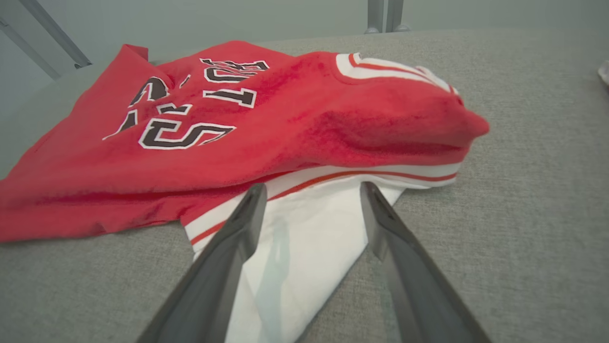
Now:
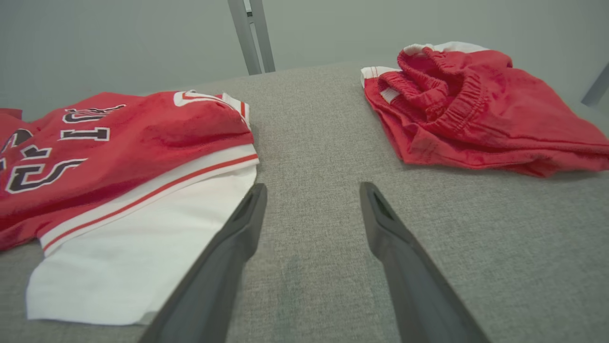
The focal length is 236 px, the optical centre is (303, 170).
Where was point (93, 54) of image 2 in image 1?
out of view
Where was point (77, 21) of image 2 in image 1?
out of view
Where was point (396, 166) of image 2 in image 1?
out of view
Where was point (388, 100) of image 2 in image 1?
out of view
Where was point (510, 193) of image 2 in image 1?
out of view
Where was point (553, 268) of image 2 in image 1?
out of view
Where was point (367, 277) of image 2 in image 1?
out of view
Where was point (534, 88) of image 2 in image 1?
out of view
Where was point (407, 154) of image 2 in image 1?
out of view
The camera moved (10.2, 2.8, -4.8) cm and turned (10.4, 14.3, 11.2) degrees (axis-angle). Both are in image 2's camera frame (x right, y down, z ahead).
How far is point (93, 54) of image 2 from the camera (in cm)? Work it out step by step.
Match in image 1: out of view, so can't triangulate
Depth: about 58.7 cm
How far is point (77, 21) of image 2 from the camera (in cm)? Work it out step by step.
Match in image 1: out of view, so can't triangulate
Depth: about 53.2 cm
